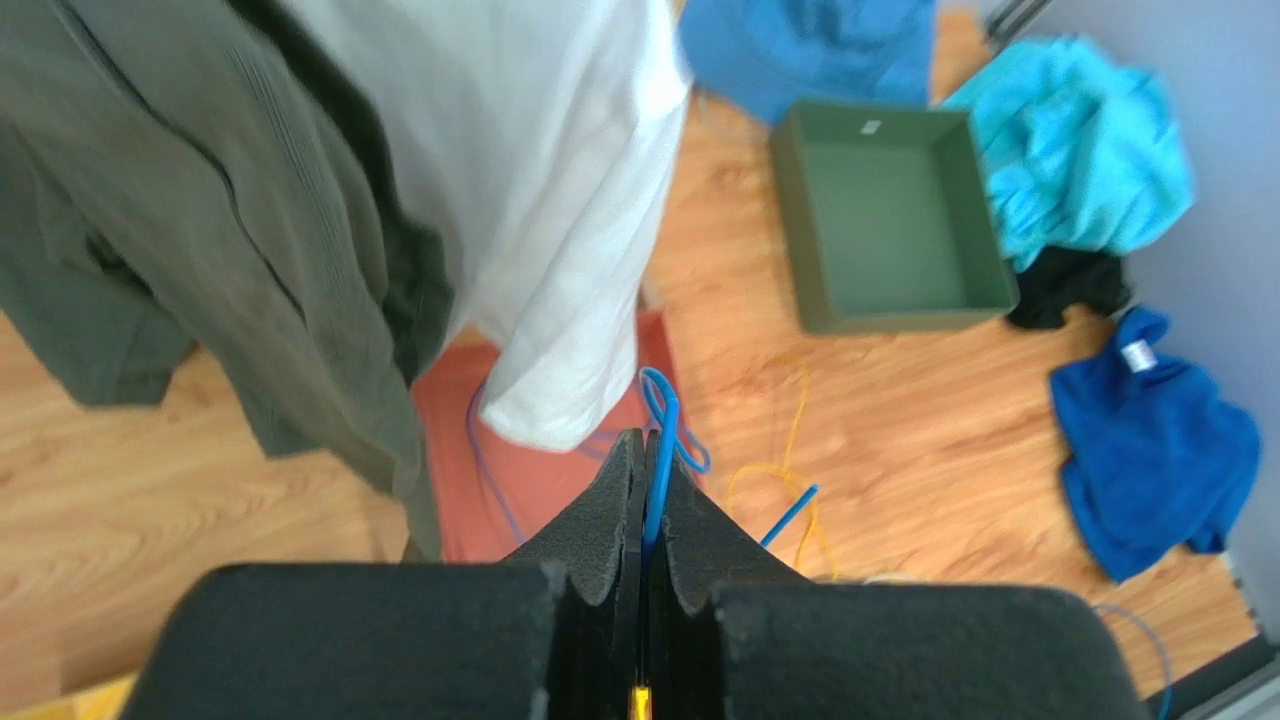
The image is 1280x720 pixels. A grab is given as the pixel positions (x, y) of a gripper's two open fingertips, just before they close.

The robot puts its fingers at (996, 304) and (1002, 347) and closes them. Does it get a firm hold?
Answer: No

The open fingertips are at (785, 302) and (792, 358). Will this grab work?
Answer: No

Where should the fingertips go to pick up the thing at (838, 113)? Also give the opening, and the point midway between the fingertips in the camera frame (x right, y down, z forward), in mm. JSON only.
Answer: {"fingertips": [[771, 235], [824, 231]], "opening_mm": 52, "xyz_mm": [129, -116, 565]}

